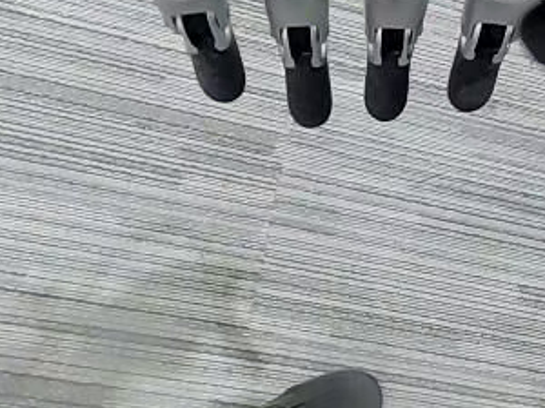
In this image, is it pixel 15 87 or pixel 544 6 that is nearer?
pixel 544 6

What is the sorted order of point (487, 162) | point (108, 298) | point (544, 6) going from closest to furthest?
point (544, 6) < point (108, 298) < point (487, 162)

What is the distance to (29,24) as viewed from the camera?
23.37 inches

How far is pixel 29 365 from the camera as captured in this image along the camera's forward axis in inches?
20.52

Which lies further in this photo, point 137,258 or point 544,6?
point 137,258

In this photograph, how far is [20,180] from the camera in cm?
55.5

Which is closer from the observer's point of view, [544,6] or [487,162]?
[544,6]

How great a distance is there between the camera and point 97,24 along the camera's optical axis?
600 millimetres

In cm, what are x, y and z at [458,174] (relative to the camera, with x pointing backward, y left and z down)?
(-59.5, -20.2, -3.1)

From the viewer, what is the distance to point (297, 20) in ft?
0.48

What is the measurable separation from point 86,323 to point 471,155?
41.7 centimetres

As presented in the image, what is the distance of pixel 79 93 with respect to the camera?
1.903 feet

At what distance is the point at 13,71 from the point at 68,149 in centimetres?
9.5

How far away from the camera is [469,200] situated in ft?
1.93

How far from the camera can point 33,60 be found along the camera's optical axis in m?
0.58

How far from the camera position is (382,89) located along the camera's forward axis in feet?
0.57

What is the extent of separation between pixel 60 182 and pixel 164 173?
91 mm

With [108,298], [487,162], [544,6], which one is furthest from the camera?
[487,162]

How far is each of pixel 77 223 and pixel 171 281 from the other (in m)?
0.10

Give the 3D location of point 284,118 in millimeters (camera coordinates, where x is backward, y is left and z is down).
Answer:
(-594, -13, -90)

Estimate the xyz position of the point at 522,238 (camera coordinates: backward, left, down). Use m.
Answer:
(-0.584, -0.268, 0.037)

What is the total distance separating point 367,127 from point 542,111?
21.2cm

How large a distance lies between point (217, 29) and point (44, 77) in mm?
489
